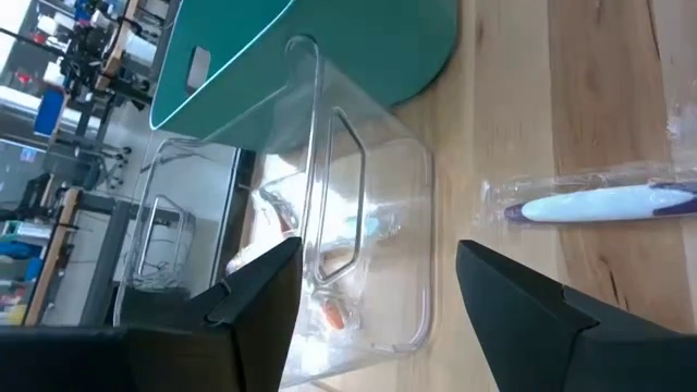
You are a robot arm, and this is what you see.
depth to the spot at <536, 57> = 0.199 m.
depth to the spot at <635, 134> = 0.154 m.
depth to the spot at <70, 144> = 3.559 m.
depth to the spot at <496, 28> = 0.224 m.
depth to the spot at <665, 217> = 0.139 m.
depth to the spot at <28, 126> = 3.355 m.
